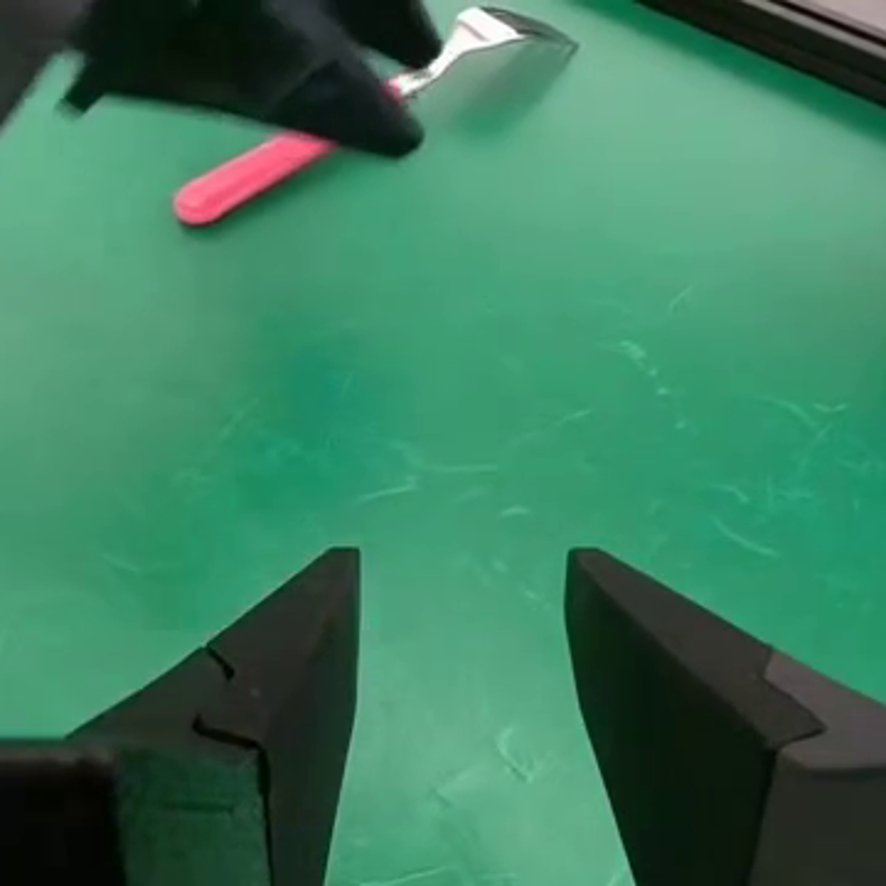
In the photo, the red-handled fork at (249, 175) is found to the left of the gripper.
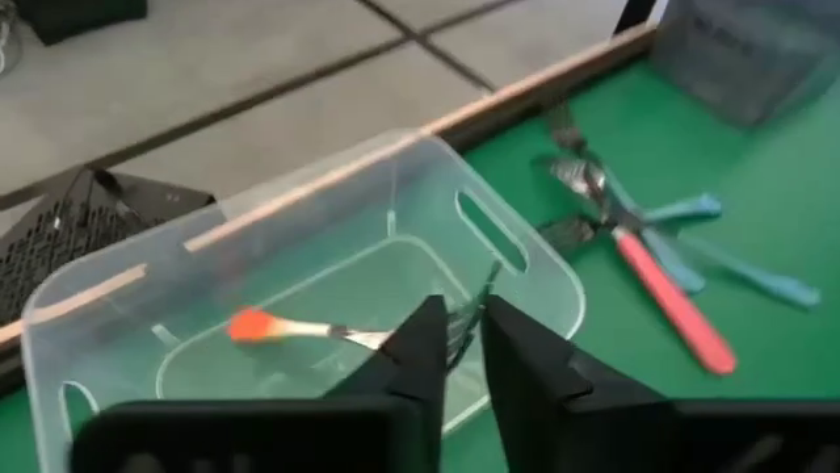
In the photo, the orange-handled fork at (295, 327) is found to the left of the gripper.
